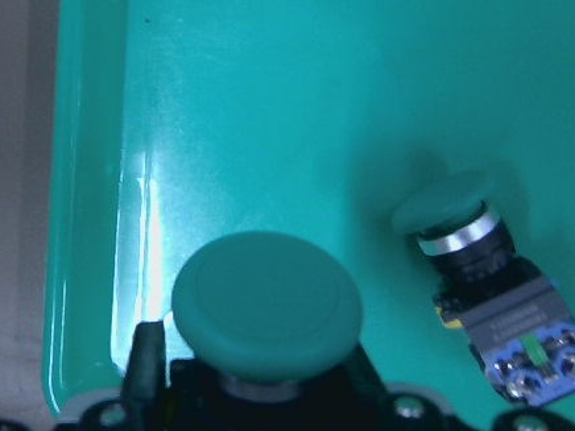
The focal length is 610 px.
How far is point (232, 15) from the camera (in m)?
0.26
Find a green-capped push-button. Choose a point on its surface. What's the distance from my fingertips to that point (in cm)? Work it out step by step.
Where the fingertips would meet: pixel (242, 362), depth ≈ 16.0 cm
Green-capped push-button: pixel (265, 305), depth ≈ 13.2 cm
Forward = object depth − fingertip depth = 13.2 − 16.0 = -2.8 cm
Right of the fingertips ≈ 0.3 cm
Down from the fingertips ≈ -2.3 cm
Total distance = √(forward² + right² + down²) = √((-2.8)² + 0.3² + (-2.3)²) = 3.6 cm
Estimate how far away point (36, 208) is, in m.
0.28
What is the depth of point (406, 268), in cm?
24.2
